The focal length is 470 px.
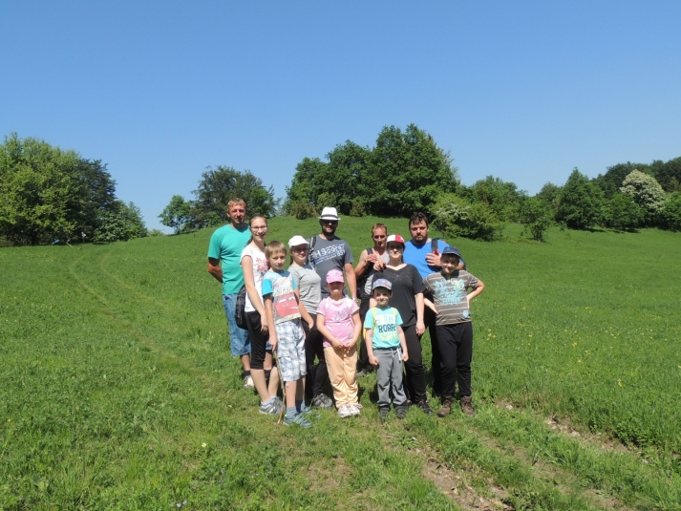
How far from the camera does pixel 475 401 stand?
20.9 feet

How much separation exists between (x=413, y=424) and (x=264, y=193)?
6245 cm

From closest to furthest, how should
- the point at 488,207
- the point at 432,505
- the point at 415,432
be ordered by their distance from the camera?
the point at 432,505 < the point at 415,432 < the point at 488,207

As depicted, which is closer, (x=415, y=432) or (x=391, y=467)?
(x=391, y=467)

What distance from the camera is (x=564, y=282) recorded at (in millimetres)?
24761

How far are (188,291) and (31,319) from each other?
6.70 m

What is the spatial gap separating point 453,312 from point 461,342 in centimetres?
40

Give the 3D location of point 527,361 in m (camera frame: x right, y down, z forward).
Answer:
(3.32, 1.88, 8.21)

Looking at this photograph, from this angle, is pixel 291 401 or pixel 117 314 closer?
pixel 291 401

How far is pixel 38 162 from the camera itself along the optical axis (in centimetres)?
5073

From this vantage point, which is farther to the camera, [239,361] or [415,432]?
[239,361]

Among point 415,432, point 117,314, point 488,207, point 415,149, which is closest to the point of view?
point 415,432

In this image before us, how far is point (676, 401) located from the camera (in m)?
5.86

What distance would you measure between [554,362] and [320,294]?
4.66 m

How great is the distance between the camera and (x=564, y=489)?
4.12 meters

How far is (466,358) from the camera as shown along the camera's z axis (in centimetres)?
591

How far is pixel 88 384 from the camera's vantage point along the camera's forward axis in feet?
20.3

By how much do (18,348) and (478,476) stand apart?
8017mm

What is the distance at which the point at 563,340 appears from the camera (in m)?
10.2

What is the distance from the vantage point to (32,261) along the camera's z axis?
28.0m

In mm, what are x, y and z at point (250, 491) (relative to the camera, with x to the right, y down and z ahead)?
(-762, 2005, 3970)

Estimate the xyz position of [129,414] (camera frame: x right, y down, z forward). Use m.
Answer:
(-2.39, 1.80, 5.31)

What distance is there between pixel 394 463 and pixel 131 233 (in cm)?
6510
